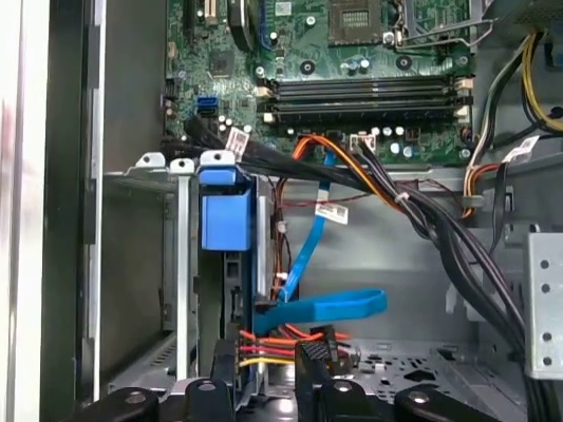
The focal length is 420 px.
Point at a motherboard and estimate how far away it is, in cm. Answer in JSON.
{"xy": [291, 44], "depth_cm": 35.0}
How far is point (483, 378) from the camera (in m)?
0.285
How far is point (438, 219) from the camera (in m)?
0.259
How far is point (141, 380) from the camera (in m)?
0.234
